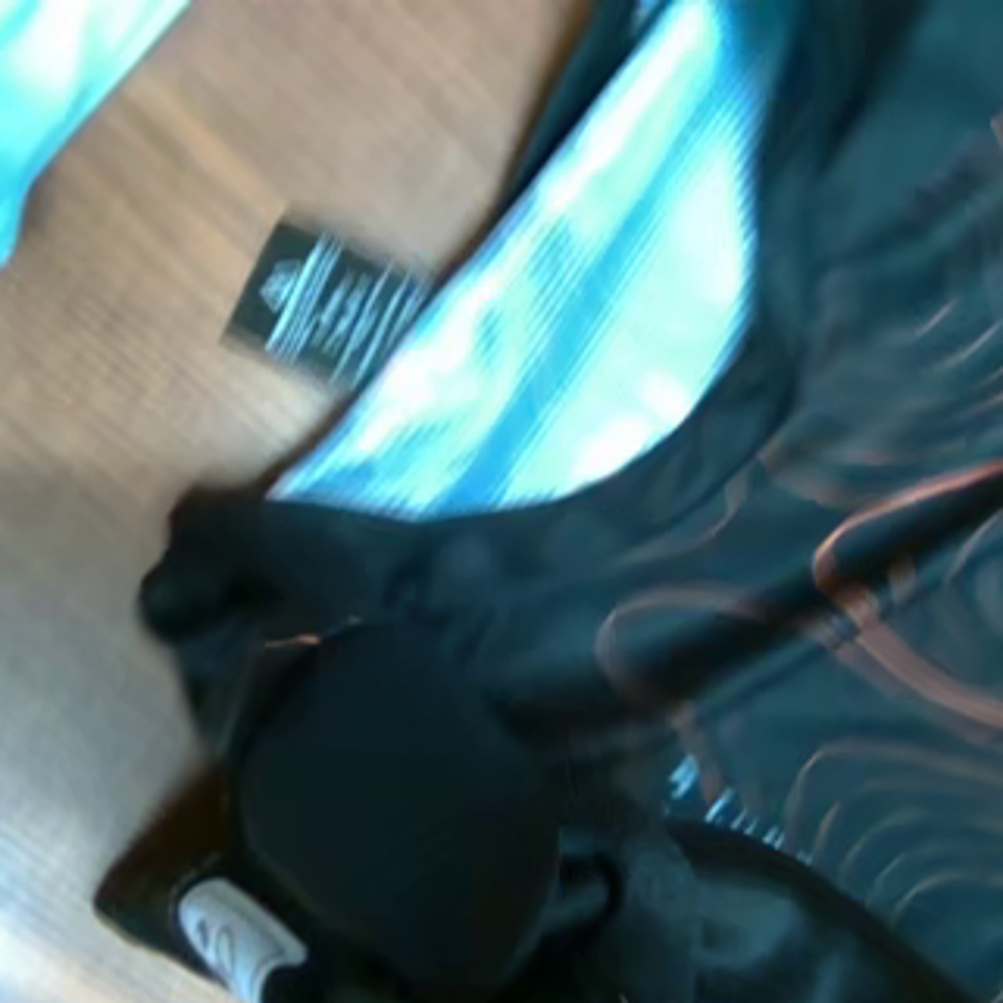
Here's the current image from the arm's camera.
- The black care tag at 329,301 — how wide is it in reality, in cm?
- 3.4 centimeters
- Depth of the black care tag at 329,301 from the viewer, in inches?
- 8.7 inches
